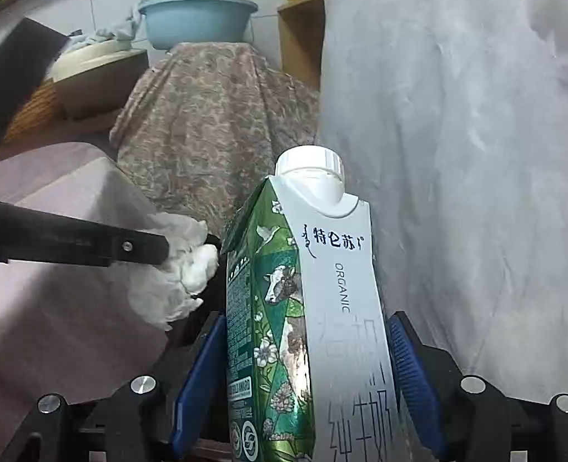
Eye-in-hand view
[request] What distance is the light blue basin located at (196, 20) from the camera at?
A: 2536 millimeters B: 744 millimeters C: 4684 millimeters D: 1374 millimeters
[reply] B
[request] What distance is the spot at (395, 350) from the camera at?
A: 48 millimeters B: 10 millimeters C: 22 millimeters D: 102 millimeters
[reply] D
[request] What distance is the spot at (124, 64) from the camera at?
A: 500 millimeters B: 718 millimeters
[reply] B
[request] What distance is the tissue located at (180, 273) from the camera at?
A: 121 millimeters B: 208 millimeters C: 358 millimeters D: 618 millimeters
[reply] B
[request] What distance is the spot at (366, 266) from the camera at?
A: 115 millimeters B: 53 millimeters C: 78 millimeters D: 36 millimeters
[reply] A
[request] What distance is the spot at (355, 435) from the camera at?
A: 83 millimeters B: 53 millimeters
[reply] A
[request] Give the depth of the spot at (306, 390) relative to the camera.
A: 43 millimeters B: 11 millimeters C: 22 millimeters D: 84 millimeters
[reply] D
